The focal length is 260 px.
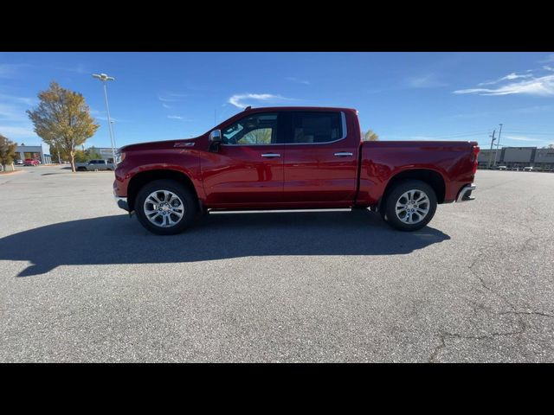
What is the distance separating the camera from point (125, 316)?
222cm

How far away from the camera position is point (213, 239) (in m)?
4.16

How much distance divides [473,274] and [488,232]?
2185mm

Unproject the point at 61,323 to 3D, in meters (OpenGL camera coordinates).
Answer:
(-1.77, -0.95, -2.11)

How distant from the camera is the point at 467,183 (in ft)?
14.6

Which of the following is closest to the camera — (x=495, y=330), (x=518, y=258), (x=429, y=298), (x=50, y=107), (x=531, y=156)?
(x=495, y=330)

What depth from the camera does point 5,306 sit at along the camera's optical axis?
2361 millimetres

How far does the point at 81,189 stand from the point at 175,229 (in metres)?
10.3

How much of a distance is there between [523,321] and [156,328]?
2985 millimetres

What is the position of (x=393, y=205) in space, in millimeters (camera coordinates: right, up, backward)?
(1994, 37, -4414)

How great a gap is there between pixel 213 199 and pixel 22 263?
8.48ft

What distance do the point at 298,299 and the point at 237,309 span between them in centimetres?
57

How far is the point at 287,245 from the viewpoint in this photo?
3.84 metres

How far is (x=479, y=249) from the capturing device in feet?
12.1

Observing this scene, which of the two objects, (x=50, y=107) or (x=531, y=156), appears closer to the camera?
(x=50, y=107)

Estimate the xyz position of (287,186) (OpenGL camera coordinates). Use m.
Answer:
(0.18, 0.36, -4.33)

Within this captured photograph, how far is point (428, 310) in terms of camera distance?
227 centimetres

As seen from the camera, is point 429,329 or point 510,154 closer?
point 429,329

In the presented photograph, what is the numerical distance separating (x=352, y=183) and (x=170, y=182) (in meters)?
3.07

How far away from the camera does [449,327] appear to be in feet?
6.71

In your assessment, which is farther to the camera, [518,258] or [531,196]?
[531,196]

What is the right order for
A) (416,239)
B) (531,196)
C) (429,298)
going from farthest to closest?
(531,196) > (416,239) > (429,298)

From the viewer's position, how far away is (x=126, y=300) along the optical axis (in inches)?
96.5
